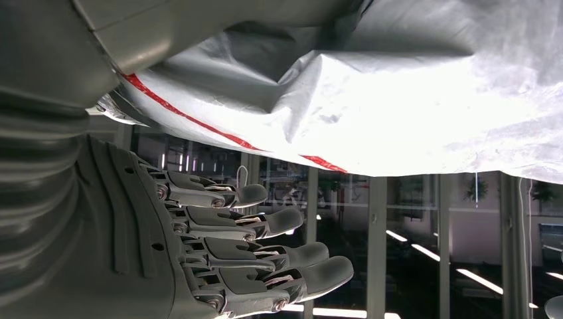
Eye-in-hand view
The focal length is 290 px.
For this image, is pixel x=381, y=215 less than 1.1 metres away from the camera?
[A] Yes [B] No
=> B
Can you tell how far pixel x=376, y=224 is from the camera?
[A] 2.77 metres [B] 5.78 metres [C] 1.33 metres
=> A
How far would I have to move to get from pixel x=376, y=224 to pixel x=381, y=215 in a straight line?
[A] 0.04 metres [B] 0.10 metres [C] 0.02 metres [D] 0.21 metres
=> B
